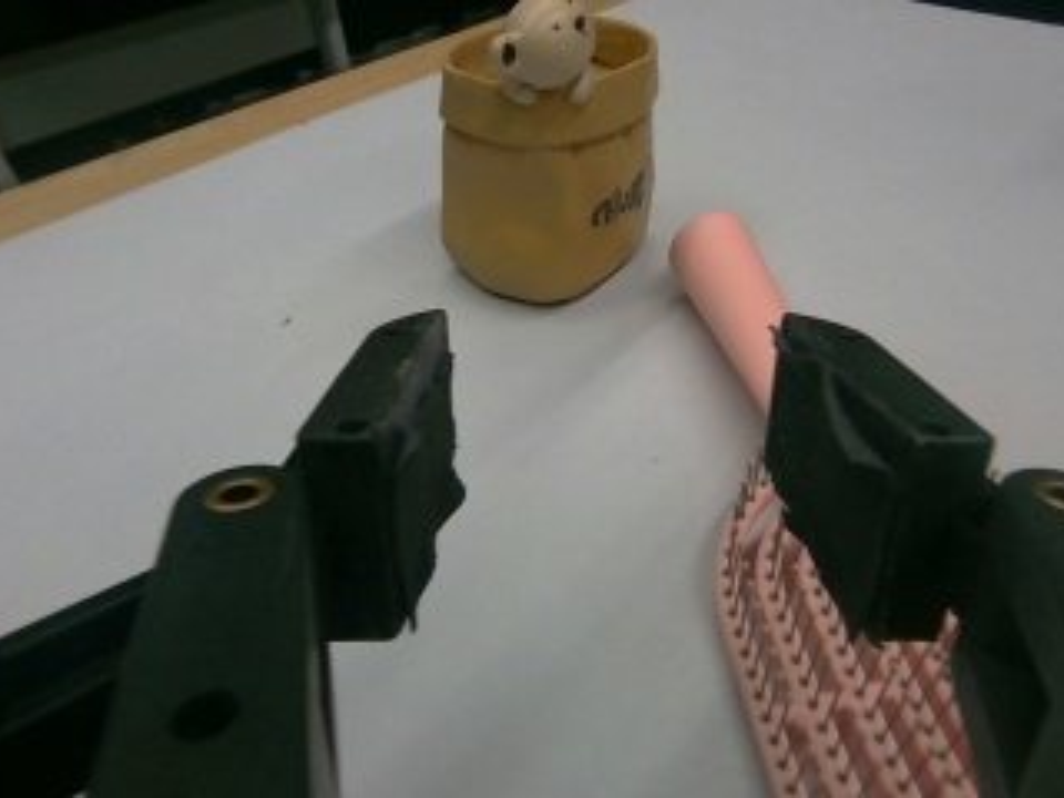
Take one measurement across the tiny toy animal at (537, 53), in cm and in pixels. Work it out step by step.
Physical size ≈ 2.9 cm
Edges: (490, 53), (590, 53)
Apparent size = 590 - 490 = 100 px
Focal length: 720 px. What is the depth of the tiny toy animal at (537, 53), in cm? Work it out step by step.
Depth = focal length · physical size / apparent size = 720 · 2.9 / 100 = 20.9 cm
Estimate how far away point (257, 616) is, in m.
0.060
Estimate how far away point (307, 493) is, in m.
0.078
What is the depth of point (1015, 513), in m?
0.069
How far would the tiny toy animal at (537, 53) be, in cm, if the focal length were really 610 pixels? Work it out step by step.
Depth = focal length · physical size / apparent size = 610 · 2.9 / 100 = 17.7 cm
